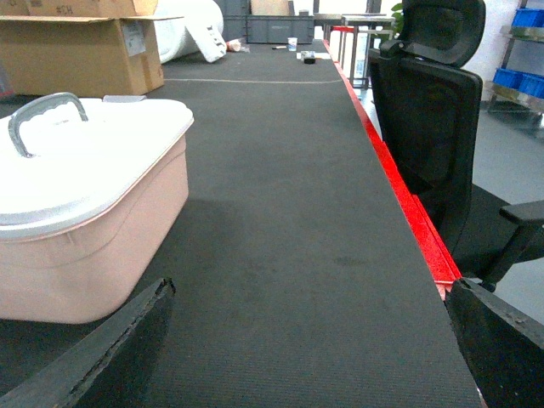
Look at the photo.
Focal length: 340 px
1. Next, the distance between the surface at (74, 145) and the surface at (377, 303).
37.0 cm
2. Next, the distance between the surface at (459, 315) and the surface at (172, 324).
31.8 cm
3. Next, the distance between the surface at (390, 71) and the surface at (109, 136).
79.8 cm
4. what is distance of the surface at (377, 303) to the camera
37.9 cm
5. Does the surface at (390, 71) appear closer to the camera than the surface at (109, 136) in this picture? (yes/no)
no
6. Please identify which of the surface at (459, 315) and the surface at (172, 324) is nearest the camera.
the surface at (459, 315)
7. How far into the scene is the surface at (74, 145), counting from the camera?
36.0 cm
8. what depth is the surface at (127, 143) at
36.4 cm
